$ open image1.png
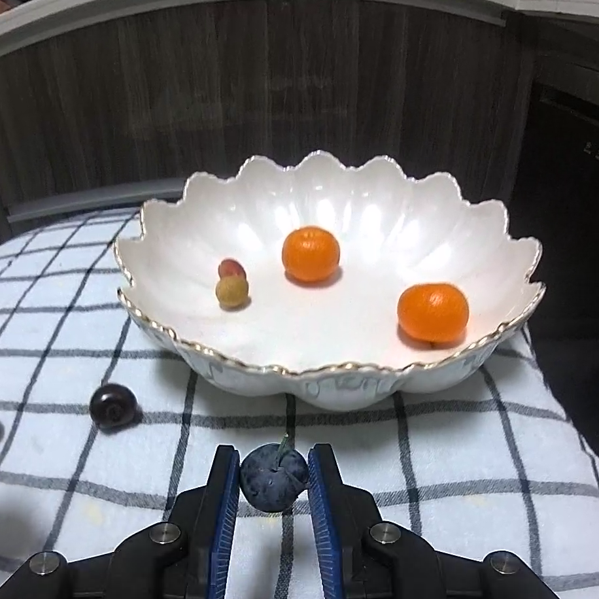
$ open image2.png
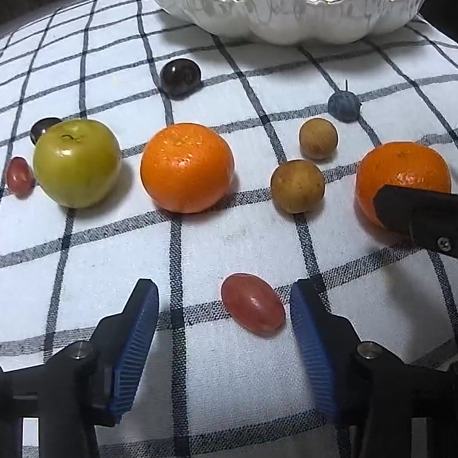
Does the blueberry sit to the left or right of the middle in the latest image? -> Right
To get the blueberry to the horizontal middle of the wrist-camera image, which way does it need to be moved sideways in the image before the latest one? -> Right
